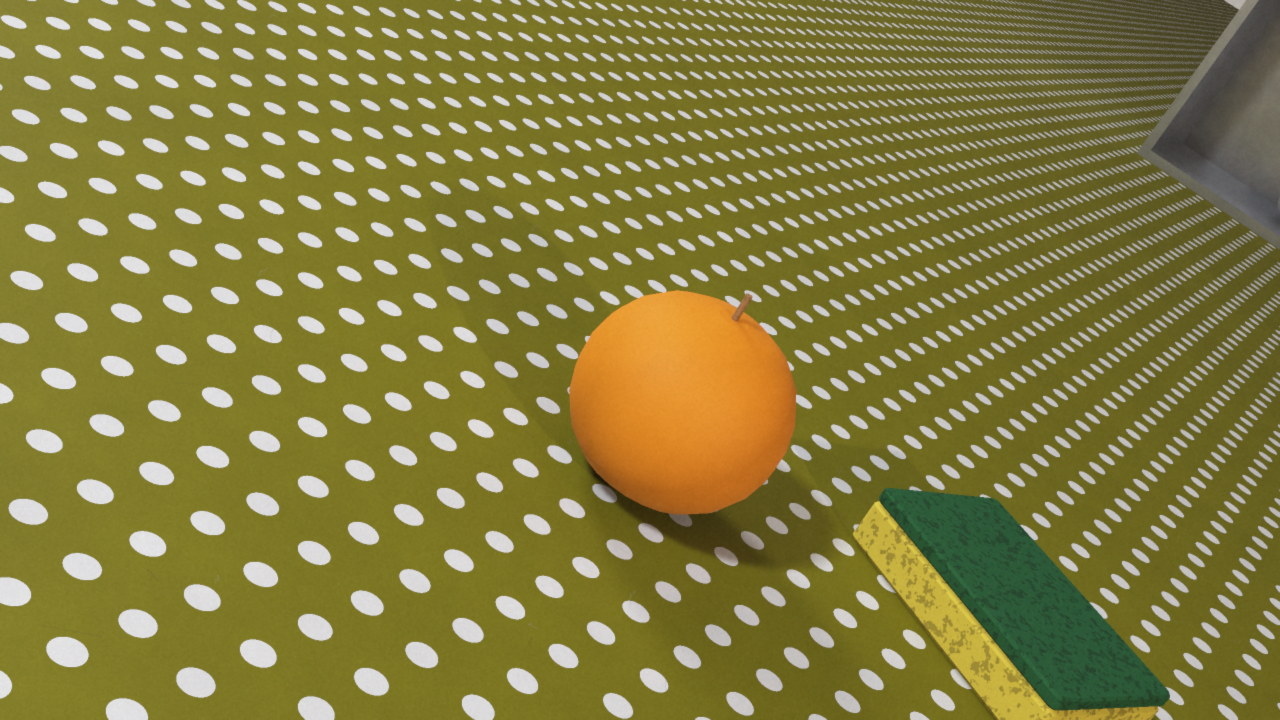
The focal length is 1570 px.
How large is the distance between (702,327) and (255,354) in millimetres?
146

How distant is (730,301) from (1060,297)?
380 millimetres

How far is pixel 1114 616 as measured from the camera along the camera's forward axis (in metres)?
0.672

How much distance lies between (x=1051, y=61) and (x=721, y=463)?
5.002 feet

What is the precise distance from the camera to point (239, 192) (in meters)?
0.597

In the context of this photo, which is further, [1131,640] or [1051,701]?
[1131,640]

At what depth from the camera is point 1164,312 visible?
3.794ft

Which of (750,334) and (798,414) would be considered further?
(798,414)

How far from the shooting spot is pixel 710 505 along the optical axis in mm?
531

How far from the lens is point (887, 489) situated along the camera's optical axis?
0.601 meters

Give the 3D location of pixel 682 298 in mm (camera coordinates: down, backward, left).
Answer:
(-21, -536, -14)

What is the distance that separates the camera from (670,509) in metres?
0.533

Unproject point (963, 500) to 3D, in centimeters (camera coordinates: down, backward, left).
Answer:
(5.6, -62.7, -12.9)

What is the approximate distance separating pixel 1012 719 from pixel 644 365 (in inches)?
7.06

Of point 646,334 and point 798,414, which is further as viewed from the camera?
point 798,414

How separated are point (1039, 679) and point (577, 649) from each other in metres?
0.173

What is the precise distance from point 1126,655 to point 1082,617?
0.021 meters

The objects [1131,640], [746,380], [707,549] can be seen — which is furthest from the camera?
[1131,640]

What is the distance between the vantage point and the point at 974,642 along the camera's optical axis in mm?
560

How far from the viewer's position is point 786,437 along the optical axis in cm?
53.3

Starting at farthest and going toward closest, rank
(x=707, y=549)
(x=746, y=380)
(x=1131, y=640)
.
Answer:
(x=1131, y=640)
(x=707, y=549)
(x=746, y=380)

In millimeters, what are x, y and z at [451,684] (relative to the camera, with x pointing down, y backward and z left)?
(88, -424, 51)

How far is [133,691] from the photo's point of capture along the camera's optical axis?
367mm
